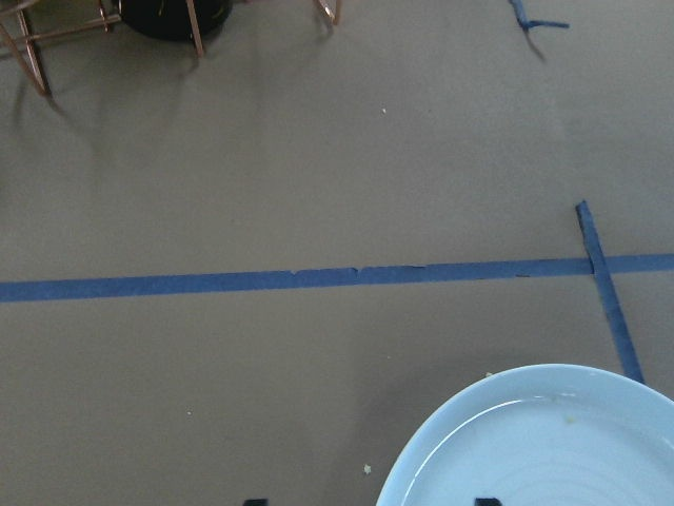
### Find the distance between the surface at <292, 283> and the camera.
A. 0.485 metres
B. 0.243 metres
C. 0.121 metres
B

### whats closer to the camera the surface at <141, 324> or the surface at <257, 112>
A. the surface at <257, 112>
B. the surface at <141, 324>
B

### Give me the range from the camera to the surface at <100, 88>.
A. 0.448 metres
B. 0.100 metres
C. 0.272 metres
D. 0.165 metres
C

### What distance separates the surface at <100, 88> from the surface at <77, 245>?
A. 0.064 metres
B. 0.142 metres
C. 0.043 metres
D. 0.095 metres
D

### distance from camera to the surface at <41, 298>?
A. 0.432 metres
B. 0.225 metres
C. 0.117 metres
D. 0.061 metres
B

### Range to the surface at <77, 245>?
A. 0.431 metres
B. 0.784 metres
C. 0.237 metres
C

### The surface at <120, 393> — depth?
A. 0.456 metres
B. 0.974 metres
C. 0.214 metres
C

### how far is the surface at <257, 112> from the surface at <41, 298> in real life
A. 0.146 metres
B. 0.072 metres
A

